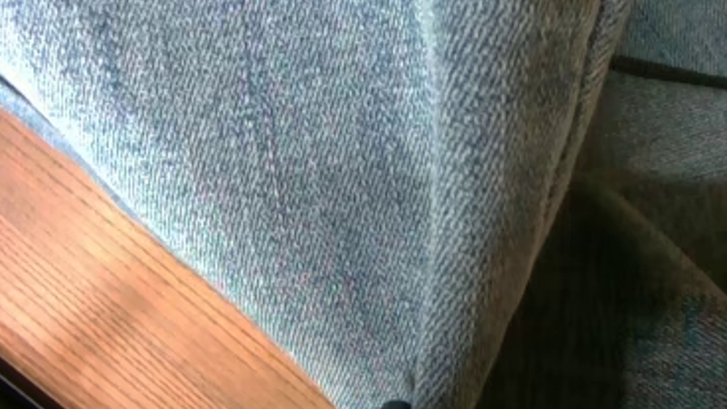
Seen from the camera, the spot at 672,194 lies at a depth of 15.1 centimetres.
Seen from the camera, the spot at 253,374 lies at a depth of 25.5 centimetres.
Seen from the camera, the spot at 698,22 lies at a depth of 13.9 centimetres.
Seen from the camera, the spot at 24,328 lies at a depth of 29.0 centimetres.
Seen from the camera, the spot at 599,163 lies at a depth of 15.4 centimetres.
Seen from the camera, the spot at 111,253 lies at a depth of 24.4 centimetres.
The range from the camera to the spot at 170,350 is 26.4 centimetres.
